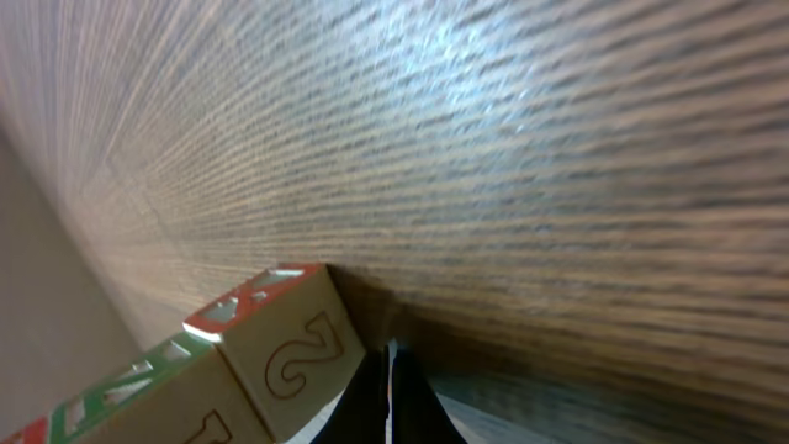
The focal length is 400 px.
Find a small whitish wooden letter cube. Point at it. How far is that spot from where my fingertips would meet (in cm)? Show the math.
Where the fingertips would meet: at (389, 367), depth ≈ 9.5 cm
Small whitish wooden letter cube: at (277, 326), depth ≈ 9.0 cm
Ahead = object depth - fingertip depth = 9.0 - 9.5 = -0.5 cm
Right of the fingertips ≈ -2.5 cm
Down from the fingertips ≈ -1.1 cm
Distance = √(ahead² + right² + down²) = √((-0.5)² + (-2.5)² + (-1.1)²) = 2.8 cm
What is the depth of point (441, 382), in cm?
9.2
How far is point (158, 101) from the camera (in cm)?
13.1
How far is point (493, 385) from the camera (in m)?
0.079
